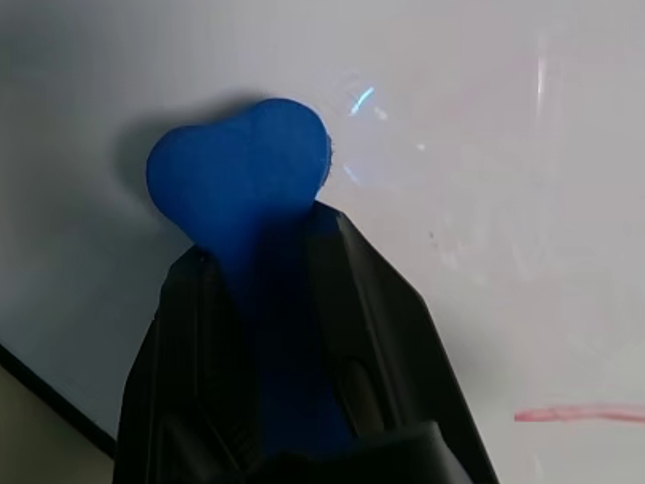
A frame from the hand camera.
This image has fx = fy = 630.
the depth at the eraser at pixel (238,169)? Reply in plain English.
Roughly 0.122m.
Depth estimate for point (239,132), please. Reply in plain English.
Estimated at 0.123m.
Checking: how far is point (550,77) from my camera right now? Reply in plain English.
Maybe 0.143m.
